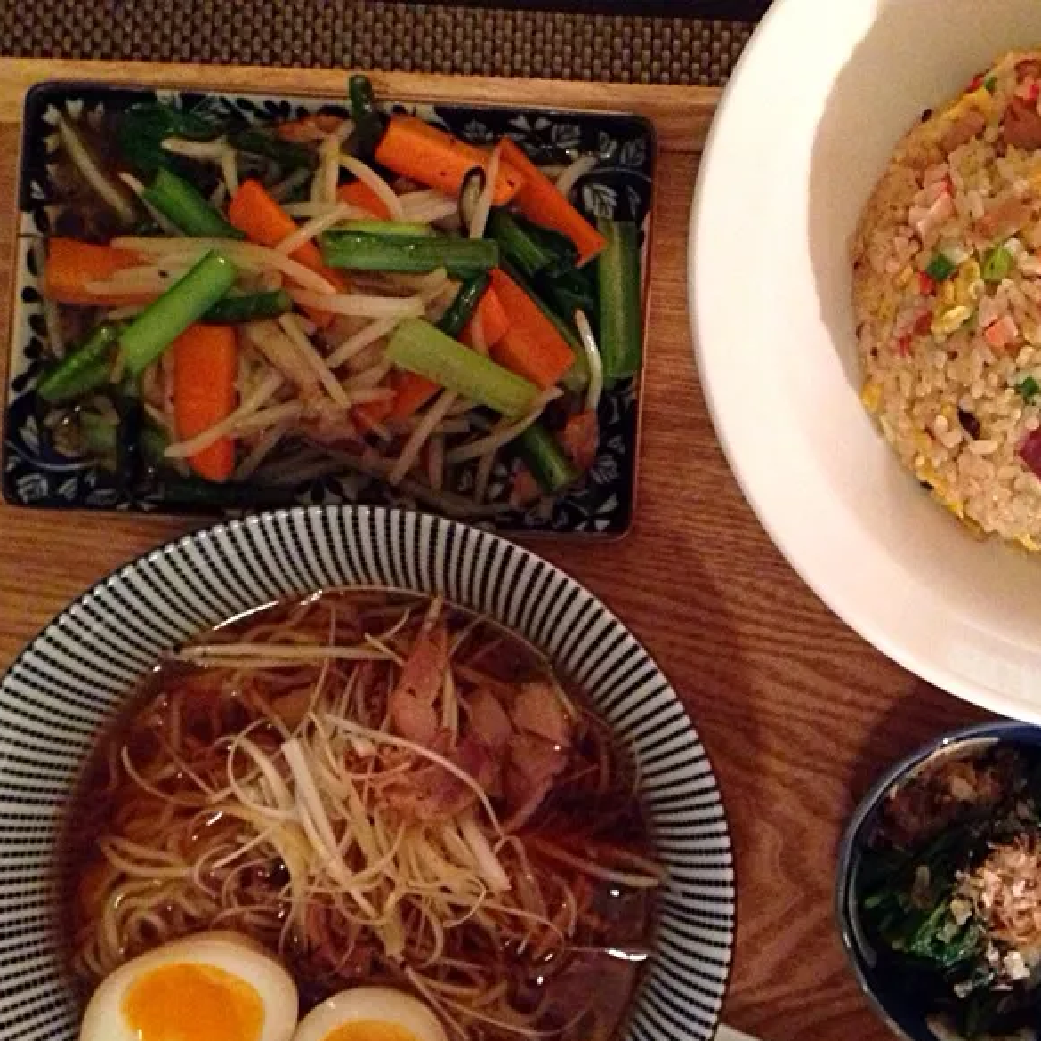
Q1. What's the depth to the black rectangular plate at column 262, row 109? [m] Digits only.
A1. 0.525

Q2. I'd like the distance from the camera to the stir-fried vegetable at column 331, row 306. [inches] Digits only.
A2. 20.9

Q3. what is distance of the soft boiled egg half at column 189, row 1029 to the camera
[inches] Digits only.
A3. 19.4

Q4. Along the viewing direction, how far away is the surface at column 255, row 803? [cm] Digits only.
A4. 52.4

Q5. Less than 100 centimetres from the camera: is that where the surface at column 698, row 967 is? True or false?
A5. True.

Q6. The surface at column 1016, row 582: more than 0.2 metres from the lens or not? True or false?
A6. True.

